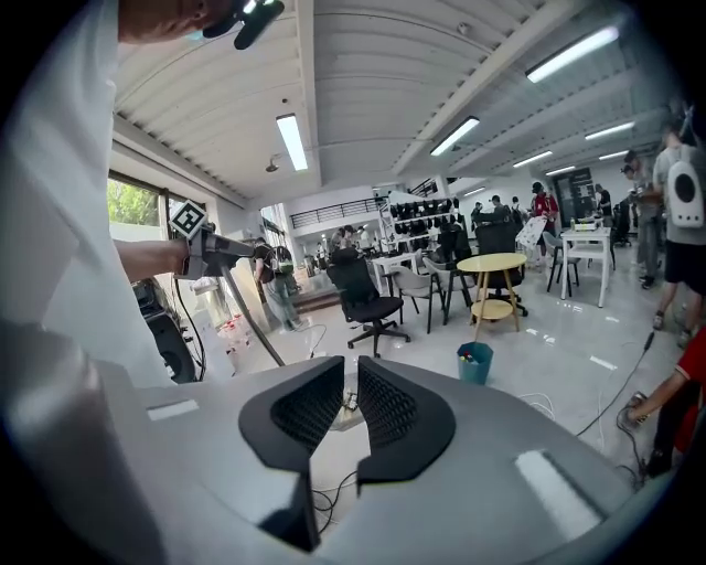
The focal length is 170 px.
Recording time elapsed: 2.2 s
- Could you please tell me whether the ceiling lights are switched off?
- No, the ceiling lights are on.
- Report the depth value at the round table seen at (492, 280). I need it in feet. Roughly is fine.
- 5 ft.
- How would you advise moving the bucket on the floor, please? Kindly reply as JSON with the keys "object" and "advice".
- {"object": "bucket", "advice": "Grip it firmly by the rim and keep it upright so the contents do not spill."}
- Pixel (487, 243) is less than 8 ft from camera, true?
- yes
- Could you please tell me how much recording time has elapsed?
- 2.2 s
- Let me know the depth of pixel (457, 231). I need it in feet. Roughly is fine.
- 9 ft from the camera.
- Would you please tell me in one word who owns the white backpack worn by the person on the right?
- Unknown
